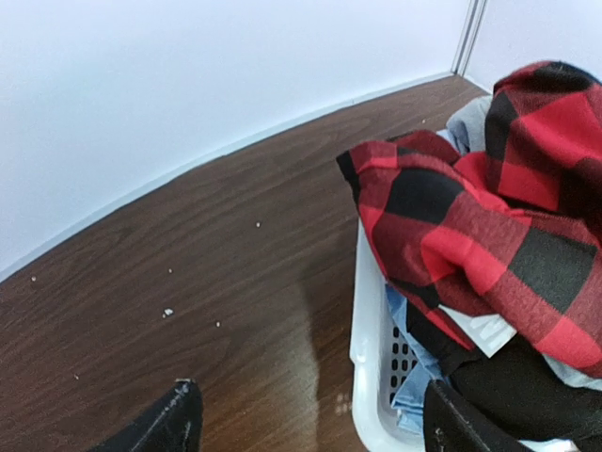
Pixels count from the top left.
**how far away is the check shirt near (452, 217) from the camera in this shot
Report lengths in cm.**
13.5 cm

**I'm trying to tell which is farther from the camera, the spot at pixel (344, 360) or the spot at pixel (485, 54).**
The spot at pixel (485, 54)

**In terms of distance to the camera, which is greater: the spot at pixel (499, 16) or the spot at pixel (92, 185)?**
The spot at pixel (499, 16)

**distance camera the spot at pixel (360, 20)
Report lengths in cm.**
42.3 cm

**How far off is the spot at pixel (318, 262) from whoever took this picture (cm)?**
33.2 cm

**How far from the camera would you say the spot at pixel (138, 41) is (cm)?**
27.0 cm

